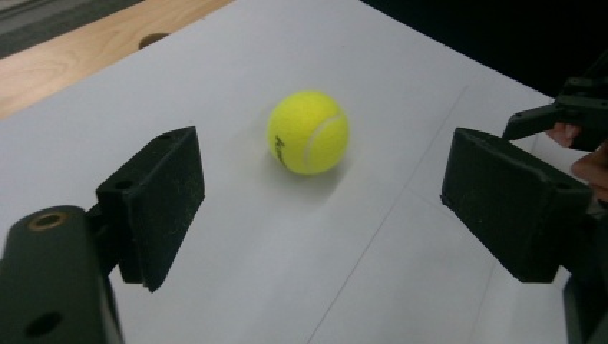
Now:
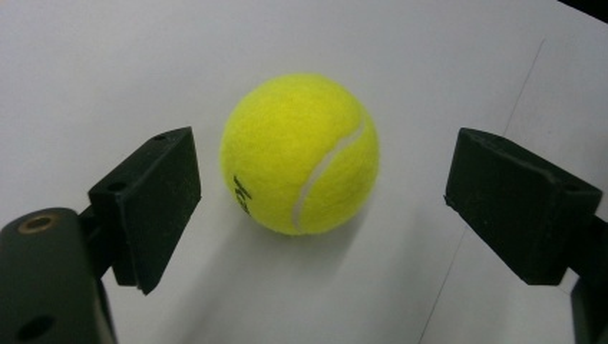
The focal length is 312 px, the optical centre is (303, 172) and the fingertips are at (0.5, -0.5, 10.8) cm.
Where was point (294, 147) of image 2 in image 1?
[306, 119]
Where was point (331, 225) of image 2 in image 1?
[325, 165]
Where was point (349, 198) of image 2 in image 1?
[334, 147]
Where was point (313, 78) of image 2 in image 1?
[316, 92]
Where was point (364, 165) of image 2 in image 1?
[340, 132]
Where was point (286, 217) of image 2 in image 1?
[301, 155]
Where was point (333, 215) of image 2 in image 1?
[326, 156]
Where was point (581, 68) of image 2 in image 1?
[490, 104]
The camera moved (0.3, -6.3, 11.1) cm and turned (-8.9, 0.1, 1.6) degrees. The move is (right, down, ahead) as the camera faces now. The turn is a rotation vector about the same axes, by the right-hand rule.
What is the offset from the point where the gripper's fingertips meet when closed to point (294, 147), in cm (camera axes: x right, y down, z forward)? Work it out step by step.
Same point in image 1: (306, 119)
Lens distortion: small
Corrected for the turn = (306, 119) rotated by (8.9, -0.1, -1.6) degrees = (303, 67)
Parallax in y = 67 − 147 = -80 px
Pixels from centre = 67 − 172 = -105 px
Depth = (focal length × move down − pixels from centre × move ahead) ÷ parallax = (312 × (-6.3) − (-105) × 11.1) ÷ (-80) = (-1965.6 − (-1165.5)) ÷ (-80) = -800.1 ÷ (-80) = 10.0 cm
Right of the camera = (x − centre x) × depth ÷ focal length = (294 − 303) × 10.0 ÷ 312 = -0.3 cm
Down from the camera = (y − centre y) × depth ÷ focal length = (147 − 172) × 10.0 ÷ 312 = -0.8 cm
Offset = (right, down, depth) − fingertips = (-0.3, -0.8, 10.0) − (0.5, -0.5, 10.8) = (-0.8, -0.3, -0.8) cm
Between the fingers? yes
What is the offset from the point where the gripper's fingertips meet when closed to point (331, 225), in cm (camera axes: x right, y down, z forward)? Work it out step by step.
Same point in image 1: (325, 165)
Lens distortion: small
Corrected for the turn = (325, 165) rotated by (8.9, -0.1, -1.6) degrees = (324, 115)
Parallax in y = 115 − 225 = -110 px
Pixels from centre = 115 − 172 = -57 px
Depth = (focal length × move down − pixels from centre × move ahead) ÷ parallax = (312 × (-6.3) − (-57) × 11.1) ÷ (-110) = (-1965.6 − (-632.7)) ÷ (-110) = -1332.9 ÷ (-110) = 12.1 cm
Right of the camera = (x − centre x) × depth ÷ focal length = (331 − 303) × 12.1 ÷ 312 = 1.1 cm
Down from the camera = (y − centre y) × depth ÷ focal length = (225 − 172) × 12.1 ÷ 312 = 2.1 cm
Offset = (right, down, depth) − fingertips = (1.1, 2.1, 12.1) − (0.5, -0.5, 10.8) = (0.6, 2.6, 1.3) cm
Between the fingers? no
